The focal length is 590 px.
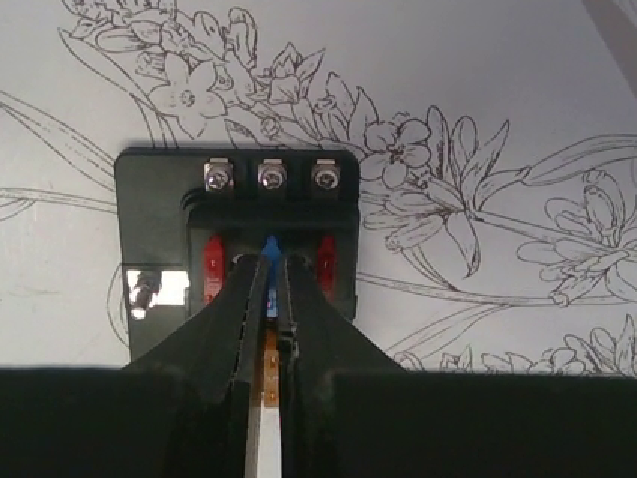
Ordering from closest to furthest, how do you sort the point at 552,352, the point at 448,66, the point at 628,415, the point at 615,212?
1. the point at 628,415
2. the point at 448,66
3. the point at 615,212
4. the point at 552,352

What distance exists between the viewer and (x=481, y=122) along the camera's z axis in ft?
0.563

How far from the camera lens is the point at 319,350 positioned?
0.087 meters

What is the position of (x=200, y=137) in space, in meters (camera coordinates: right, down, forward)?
(-0.034, -0.029, 0.167)

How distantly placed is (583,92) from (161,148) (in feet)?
0.400

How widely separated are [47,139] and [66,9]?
0.037 m

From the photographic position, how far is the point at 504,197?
0.182 m

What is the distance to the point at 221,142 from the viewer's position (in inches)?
6.61

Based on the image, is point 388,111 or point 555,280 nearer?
point 388,111

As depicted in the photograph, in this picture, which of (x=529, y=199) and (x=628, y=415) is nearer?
(x=628, y=415)

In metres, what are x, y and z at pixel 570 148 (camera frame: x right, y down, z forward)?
(0.074, -0.027, 0.177)

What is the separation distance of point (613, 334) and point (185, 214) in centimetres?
14.8

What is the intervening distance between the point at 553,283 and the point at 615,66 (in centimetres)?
6.9

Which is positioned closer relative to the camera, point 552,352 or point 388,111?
point 388,111

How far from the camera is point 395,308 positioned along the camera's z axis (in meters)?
0.196

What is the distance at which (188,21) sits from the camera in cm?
15.3

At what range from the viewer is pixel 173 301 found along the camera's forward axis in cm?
18.1

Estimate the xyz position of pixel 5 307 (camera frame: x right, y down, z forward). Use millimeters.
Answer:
(-101, 22, 185)

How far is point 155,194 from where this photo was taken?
6.65 inches

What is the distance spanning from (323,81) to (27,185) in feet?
0.303

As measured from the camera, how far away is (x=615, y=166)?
181 mm

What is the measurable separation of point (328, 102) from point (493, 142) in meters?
0.050

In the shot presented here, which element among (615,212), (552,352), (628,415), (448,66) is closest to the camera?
(628,415)
